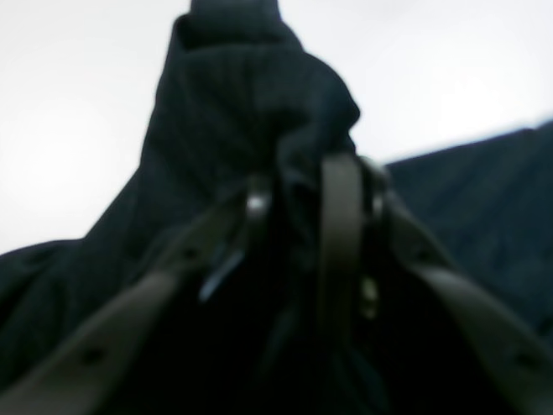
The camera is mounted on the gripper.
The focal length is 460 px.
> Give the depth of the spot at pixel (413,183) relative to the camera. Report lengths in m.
0.252 m.
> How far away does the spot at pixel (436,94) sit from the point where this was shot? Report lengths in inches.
11.0 in.
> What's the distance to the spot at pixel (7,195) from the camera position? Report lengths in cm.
21.1 cm.
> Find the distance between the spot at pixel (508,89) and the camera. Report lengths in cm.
29.1 cm.
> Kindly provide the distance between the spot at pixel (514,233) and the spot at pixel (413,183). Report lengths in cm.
6.3 cm.
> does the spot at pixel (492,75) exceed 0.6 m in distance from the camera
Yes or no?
No.
